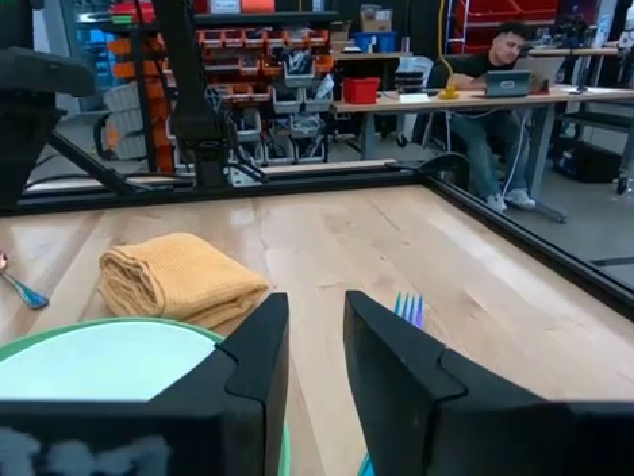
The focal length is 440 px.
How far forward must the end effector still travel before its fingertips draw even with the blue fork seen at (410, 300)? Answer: 0.255 meters.
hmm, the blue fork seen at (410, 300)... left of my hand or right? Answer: Right.
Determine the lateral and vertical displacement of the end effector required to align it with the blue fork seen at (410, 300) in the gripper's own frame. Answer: 0.114 meters right, 0.142 meters down.
